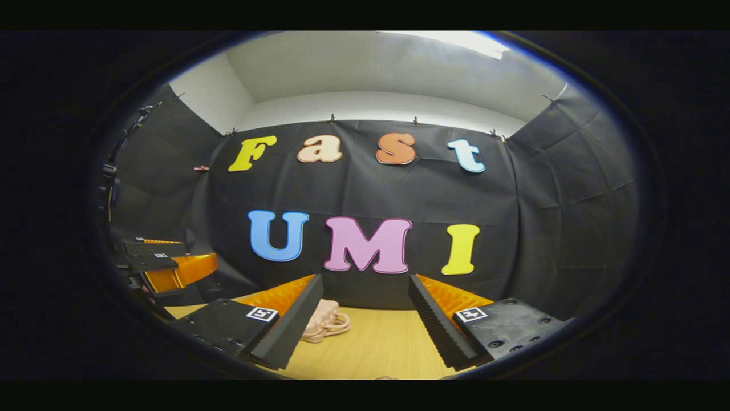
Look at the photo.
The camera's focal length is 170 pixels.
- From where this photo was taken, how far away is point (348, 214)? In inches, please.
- 28.9 in
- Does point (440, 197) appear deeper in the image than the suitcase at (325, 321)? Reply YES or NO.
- YES
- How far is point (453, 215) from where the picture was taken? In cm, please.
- 71.6 cm
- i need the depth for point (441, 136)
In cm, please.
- 77.5 cm
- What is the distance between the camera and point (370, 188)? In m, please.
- 0.739 m
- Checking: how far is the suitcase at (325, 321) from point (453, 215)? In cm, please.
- 71.3 cm
